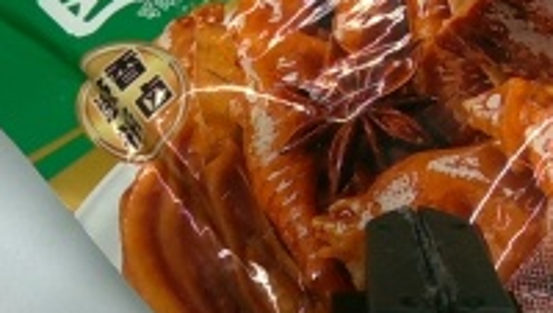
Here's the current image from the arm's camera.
I'd like the distance from the camera to point column 247, row 101. Measure in cm. A rough figure will do. -> 12
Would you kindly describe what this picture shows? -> A close-up of a shiny green food packet showing glossy brown braised meat and star anise, with a dark gripper finger in front of it.
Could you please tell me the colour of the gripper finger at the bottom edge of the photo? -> Black
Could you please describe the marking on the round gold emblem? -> The gold emblem has dark East Asian characters on it, two of them set in dark squares.
For point column 490, row 6 and point column 460, row 245, whose distance to the camera is larger? -> point column 490, row 6
